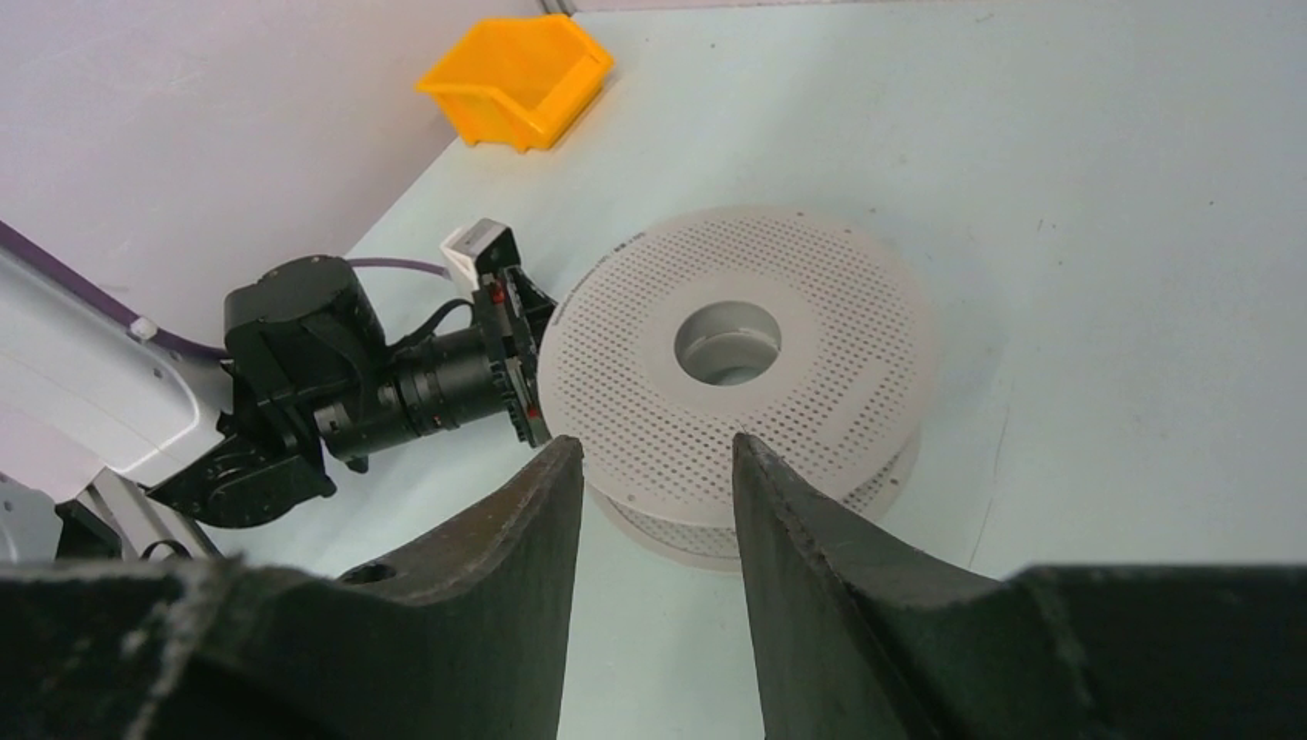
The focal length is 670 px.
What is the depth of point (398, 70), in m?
0.76
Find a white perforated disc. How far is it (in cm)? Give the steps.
Pixel: (765, 285)
Opposite edges: (543, 411), (927, 319)
Size in pixels = sqrt((927 - 543)^2 + (411 - 319)^2) = 395 px
Physical size ≈ 20.3 cm
Depth = focal length * physical size / size in pixels = 670 * 20.3 / 395 = 34.4 cm
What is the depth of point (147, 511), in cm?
58.6
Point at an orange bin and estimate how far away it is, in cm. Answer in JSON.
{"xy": [492, 91], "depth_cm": 62.8}
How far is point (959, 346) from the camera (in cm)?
37.7
